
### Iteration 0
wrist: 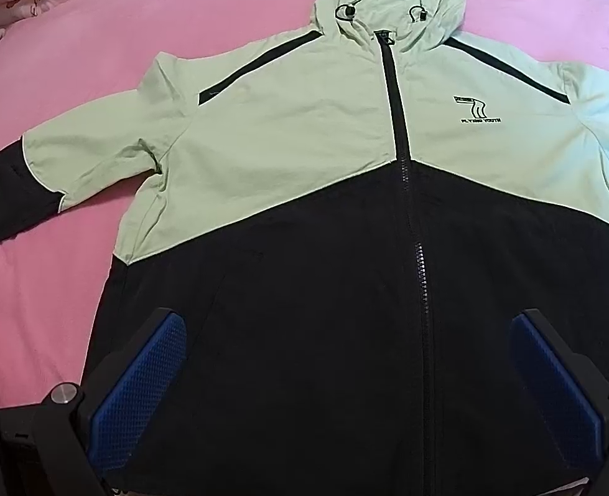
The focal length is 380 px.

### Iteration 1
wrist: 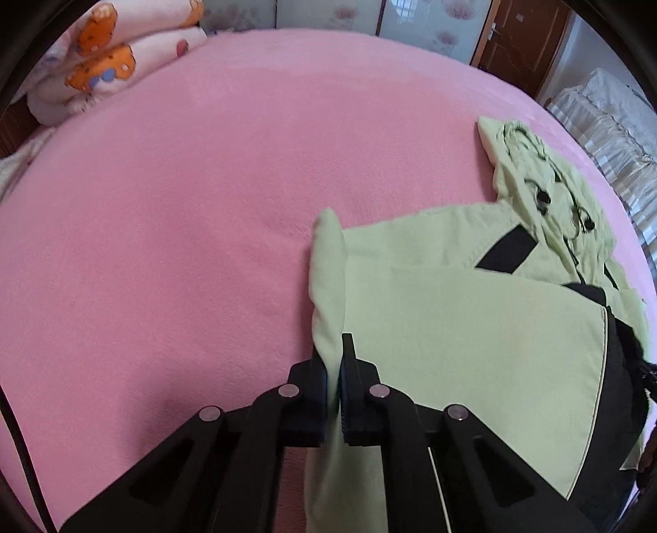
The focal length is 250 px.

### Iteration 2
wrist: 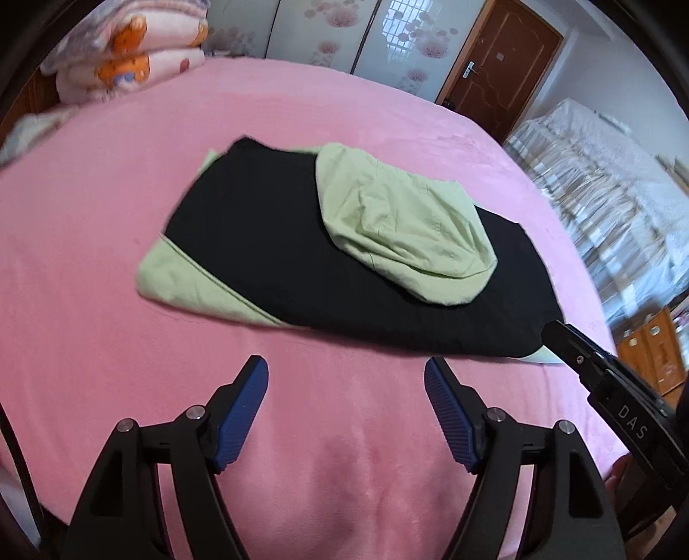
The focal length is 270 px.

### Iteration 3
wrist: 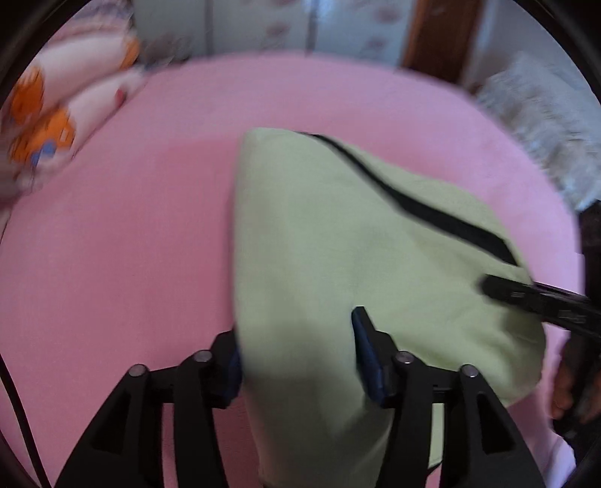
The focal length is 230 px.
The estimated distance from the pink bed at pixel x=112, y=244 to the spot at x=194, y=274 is 6 inches.
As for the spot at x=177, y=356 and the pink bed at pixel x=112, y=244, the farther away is the pink bed at pixel x=112, y=244.
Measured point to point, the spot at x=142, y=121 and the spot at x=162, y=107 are 3 inches apart.
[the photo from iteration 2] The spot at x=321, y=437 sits 8 inches from the camera.
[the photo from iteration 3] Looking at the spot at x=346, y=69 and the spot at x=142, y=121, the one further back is the spot at x=346, y=69.
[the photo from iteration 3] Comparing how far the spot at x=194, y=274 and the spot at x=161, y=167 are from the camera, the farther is the spot at x=161, y=167.
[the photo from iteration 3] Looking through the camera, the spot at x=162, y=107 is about 20 inches away.
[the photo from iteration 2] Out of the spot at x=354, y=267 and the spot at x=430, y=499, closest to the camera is the spot at x=430, y=499.
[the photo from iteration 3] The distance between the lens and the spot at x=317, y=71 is 25 inches.
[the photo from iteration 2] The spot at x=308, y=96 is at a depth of 27 inches.
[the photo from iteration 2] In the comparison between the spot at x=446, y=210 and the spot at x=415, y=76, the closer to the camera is the spot at x=446, y=210.
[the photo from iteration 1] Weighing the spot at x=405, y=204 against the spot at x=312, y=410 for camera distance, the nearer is the spot at x=312, y=410.
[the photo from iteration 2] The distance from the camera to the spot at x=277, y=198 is 13 inches.
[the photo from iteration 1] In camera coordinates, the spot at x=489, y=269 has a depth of 6 inches.
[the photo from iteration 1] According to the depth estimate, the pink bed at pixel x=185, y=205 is 6 inches from the camera.
